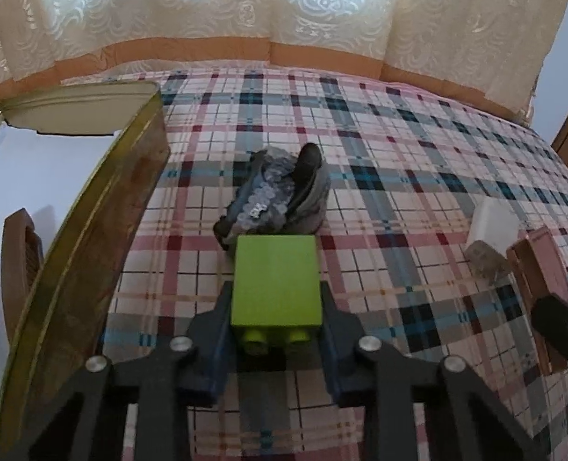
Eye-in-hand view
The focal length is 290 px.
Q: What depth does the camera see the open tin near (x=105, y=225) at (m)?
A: About 0.107 m.
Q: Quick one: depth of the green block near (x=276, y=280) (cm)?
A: About 10.1 cm.
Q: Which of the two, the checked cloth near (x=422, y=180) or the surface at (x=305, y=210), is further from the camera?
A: The checked cloth near (x=422, y=180).
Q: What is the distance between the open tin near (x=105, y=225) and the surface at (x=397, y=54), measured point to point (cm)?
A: About 36.9 cm.
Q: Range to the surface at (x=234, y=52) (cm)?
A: About 28.1 cm.
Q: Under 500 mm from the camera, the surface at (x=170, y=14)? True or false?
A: True.
